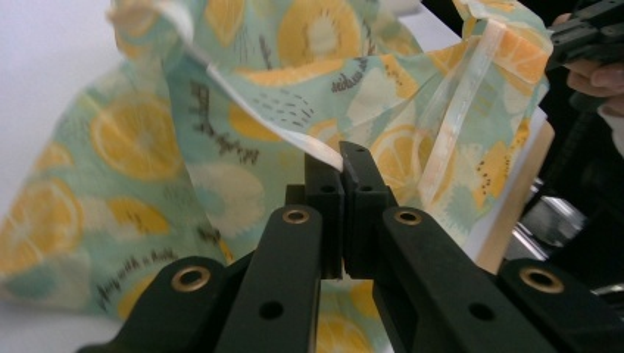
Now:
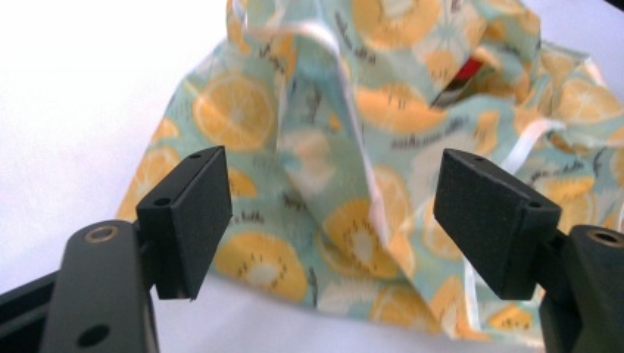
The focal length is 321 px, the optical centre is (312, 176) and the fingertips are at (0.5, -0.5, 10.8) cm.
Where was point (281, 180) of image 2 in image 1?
[196, 211]
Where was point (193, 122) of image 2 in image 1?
[91, 146]
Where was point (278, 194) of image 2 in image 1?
[193, 228]
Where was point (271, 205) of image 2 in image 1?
[185, 240]
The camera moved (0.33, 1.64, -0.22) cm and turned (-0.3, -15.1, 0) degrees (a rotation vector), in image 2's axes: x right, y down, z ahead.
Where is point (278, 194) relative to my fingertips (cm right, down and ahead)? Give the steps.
Same point in image 1: (193, 228)
Lens distortion: small
Without the rotation = (193, 228) rotated by (0.3, 15.1, 0) degrees = (283, 223)
Parallax in y = 223 - 194 = 29 px
Pixels from centre = 223 - 176 = 47 px
Depth = (focal length · move down - pixels from centre · move ahead) / parallax = (321 · 1.64 - 47 · (-0.22)) / 29 = (526.44 - (-10.34)) / 29 = 536.78 / 29 = 18.5 cm
Right of the camera = (x - centre x) · depth / focal length = (278 - 312) · 18.5 / 321 = -2.0 cm
Down from the camera = (y - centre y) · depth / focal length = (194 - 176) · 18.5 / 321 = 1.0 cm
From the fingertips = (right, down, depth) - fingertips = (-2.0, 1.0, 18.5) - (0.5, -0.5, 10.8) = (-2.5, 1.5, 7.7) cm
If I closed now, would that point be between the fingertips? no
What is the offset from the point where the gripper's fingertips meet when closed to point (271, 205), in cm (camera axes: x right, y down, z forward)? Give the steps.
Same point in image 1: (185, 240)
Lens distortion: small
Without the rotation = (185, 240) rotated by (0.3, 15.1, 0) degrees = (276, 234)
Parallax in y = 234 - 205 = 29 px
Pixels from centre = 234 - 176 = 58 px
Depth = (focal length · move down - pixels from centre · move ahead) / parallax = (321 · 1.64 - 58 · (-0.22)) / 29 = (526.44 - (-12.76)) / 29 = 539.2 / 29 = 18.6 cm
Right of the camera = (x - centre x) · depth / focal length = (271 - 312) · 18.6 / 321 = -2.4 cm
Down from the camera = (y - centre y) · depth / focal length = (205 - 176) · 18.6 / 321 = 1.7 cm
From the fingertips = (right, down, depth) - fingertips = (-2.4, 1.7, 18.6) - (0.5, -0.5, 10.8) = (-2.9, 2.2, 7.8) cm
If I closed now, would that point be between the fingertips? no
